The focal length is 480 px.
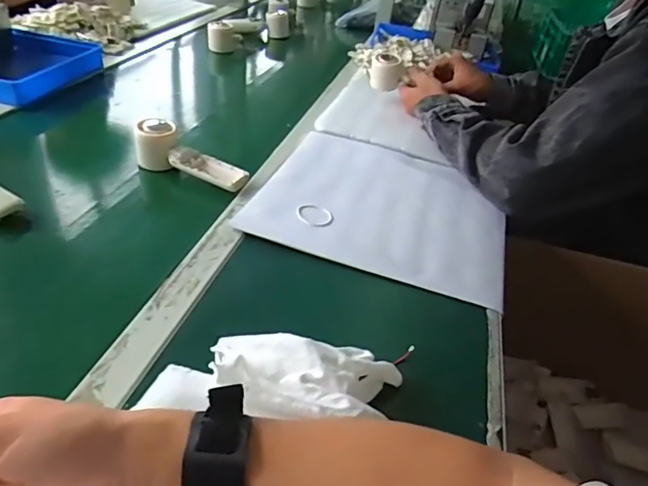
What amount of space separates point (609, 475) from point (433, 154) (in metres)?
0.60

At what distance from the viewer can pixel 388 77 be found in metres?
0.91

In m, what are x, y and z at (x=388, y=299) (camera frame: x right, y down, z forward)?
(0.070, 0.062, 0.526)

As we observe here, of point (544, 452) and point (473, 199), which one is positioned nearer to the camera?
point (473, 199)

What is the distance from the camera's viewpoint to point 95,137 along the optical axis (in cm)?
120.3

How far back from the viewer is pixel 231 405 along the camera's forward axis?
288 millimetres

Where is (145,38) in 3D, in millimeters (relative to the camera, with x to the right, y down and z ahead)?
(-415, -474, 1115)

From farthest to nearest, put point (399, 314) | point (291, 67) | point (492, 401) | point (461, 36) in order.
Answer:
point (291, 67)
point (461, 36)
point (399, 314)
point (492, 401)

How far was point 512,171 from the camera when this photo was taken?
63.1 centimetres

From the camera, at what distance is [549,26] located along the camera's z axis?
170.2 cm

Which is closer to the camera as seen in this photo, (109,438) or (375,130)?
(109,438)

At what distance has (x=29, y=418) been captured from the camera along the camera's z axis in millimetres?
258

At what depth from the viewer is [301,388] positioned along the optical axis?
37.6 cm

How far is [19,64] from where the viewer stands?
36.77 inches

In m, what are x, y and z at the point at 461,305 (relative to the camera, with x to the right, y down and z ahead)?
(0.150, 0.068, 0.522)

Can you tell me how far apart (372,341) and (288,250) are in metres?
0.14

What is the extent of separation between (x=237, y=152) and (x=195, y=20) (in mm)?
506

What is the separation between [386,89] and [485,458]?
77.4cm

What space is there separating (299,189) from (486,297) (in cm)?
27.6

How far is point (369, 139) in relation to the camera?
0.80 metres

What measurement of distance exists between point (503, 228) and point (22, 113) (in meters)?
0.76

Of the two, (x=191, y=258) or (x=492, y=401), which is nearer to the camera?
(x=492, y=401)

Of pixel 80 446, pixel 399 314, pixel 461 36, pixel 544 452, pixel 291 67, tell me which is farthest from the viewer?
pixel 291 67
